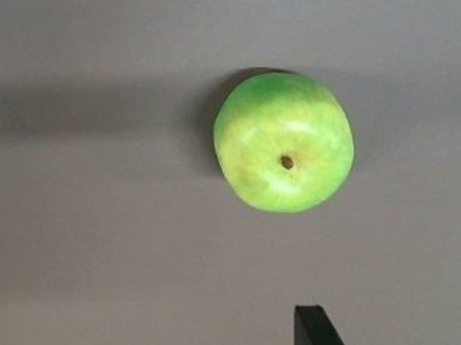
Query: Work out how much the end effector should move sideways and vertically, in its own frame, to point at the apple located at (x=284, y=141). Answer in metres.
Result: right: 0.075m, up: 0.029m
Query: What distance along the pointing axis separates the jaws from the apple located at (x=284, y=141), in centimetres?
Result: approximately 14.2cm
